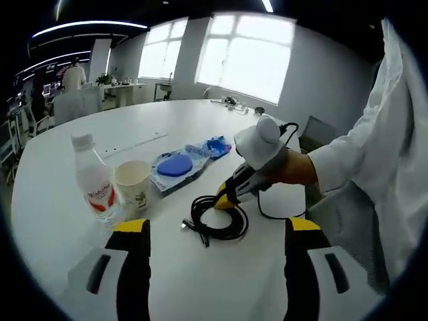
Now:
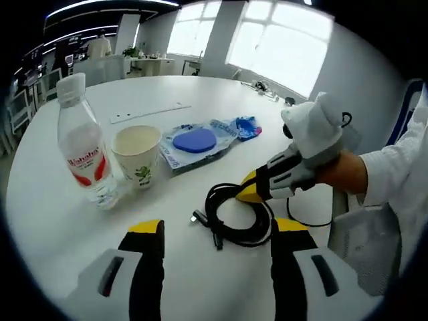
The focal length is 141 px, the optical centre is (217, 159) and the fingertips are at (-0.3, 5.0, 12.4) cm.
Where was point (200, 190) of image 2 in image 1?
[185, 204]
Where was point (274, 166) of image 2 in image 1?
[238, 176]
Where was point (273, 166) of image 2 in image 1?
[237, 177]
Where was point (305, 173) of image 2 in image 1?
[259, 179]
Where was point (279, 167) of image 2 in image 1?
[242, 177]
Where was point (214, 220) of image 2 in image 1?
[198, 224]
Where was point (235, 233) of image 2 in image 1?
[217, 232]
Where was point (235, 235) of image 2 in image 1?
[217, 233]
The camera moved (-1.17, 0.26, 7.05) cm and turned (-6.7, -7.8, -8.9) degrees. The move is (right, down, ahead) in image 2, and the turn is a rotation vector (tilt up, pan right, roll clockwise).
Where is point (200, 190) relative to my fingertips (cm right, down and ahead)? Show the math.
In image 1: (185, 204)
Lens distortion: small
Without the rotation = (185, 204) rotated by (6.7, 7.8, 8.9) degrees = (200, 182)
Disparity in y = 182 - 190 = -8 px, too small to triangulate
Depth by eye ≈ 22.9 cm
Right of the camera ≈ -2.9 cm
Down from the camera ≈ 5.2 cm
From the fingertips = (right, down, depth) - fingertips = (-2.9, 5.2, 22.9) - (-0.3, 5.0, 12.4) = (-2.6, 0.2, 10.5) cm
Between the fingers? no
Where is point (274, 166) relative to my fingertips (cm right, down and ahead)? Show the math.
In image 1: (238, 176)
Lens distortion: too large to triangulate
Depth by eye ≈ 20.9 cm
Right of the camera ≈ 8.9 cm
Down from the camera ≈ 1.1 cm
From the fingertips = (right, down, depth) - fingertips = (8.9, 1.1, 20.9) - (-0.3, 5.0, 12.4) = (9.2, -3.9, 8.5) cm
Between the fingers? no
